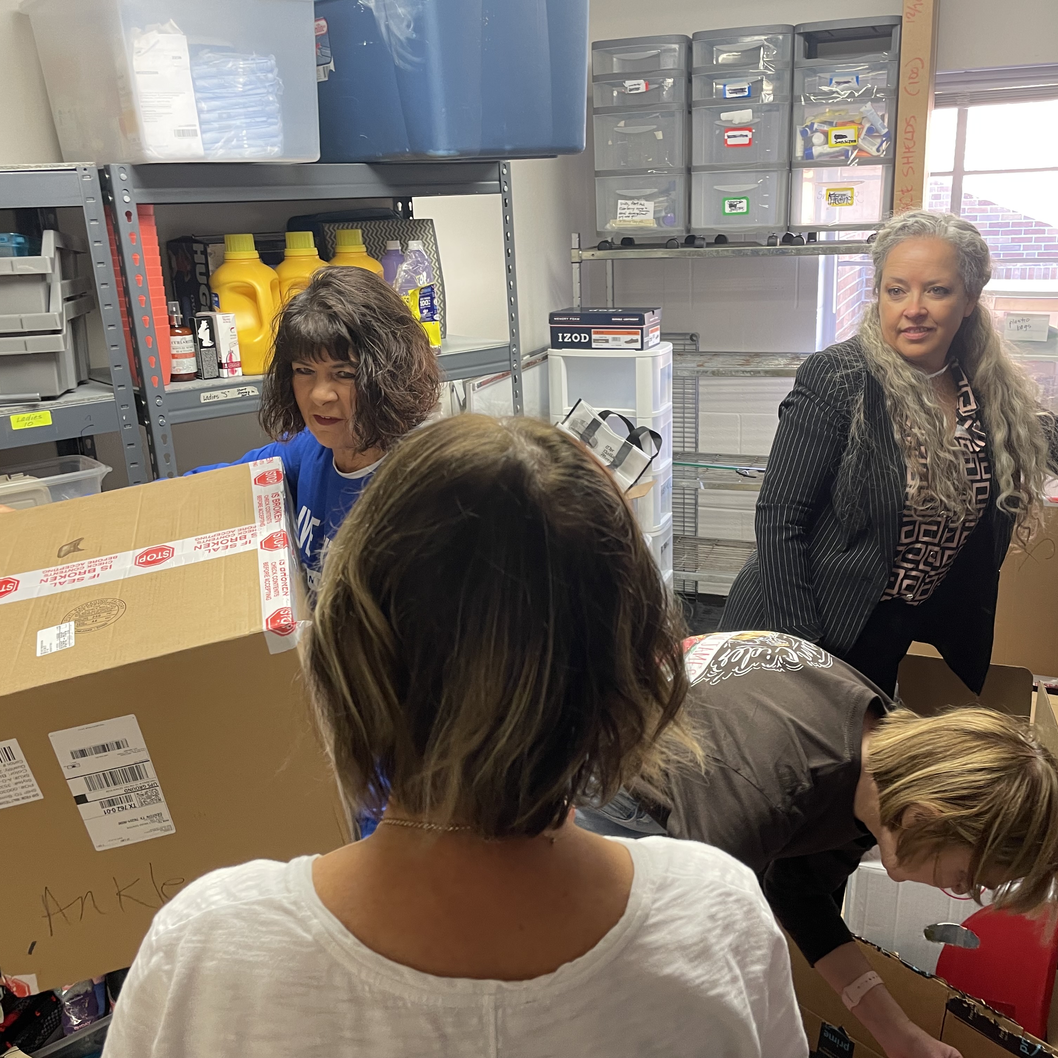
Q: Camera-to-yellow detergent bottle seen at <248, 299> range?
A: 2.45 m.
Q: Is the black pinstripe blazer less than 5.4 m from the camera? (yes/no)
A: Yes.
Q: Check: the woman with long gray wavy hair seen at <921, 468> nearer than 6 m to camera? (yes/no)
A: Yes.
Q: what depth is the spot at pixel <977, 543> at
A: 2.41 m.
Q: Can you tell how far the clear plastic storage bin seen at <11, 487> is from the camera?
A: 2.07 m.
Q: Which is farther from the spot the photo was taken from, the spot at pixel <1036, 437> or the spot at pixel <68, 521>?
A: The spot at pixel <1036, 437>.
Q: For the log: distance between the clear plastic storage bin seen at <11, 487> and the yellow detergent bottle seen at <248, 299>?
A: 0.60 m.
